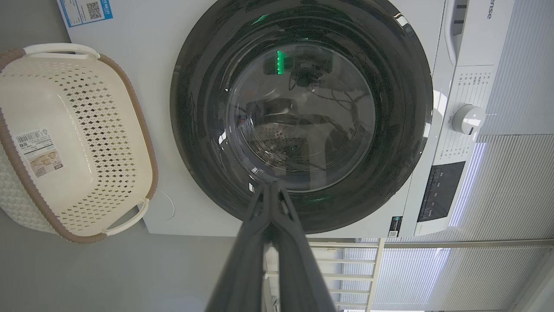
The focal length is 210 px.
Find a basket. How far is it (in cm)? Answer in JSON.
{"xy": [79, 170], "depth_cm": 42.0}
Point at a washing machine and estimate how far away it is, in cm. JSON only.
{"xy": [295, 90], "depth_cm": 39.0}
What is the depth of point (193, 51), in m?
0.34
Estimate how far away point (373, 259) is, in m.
1.48
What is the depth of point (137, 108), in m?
0.41
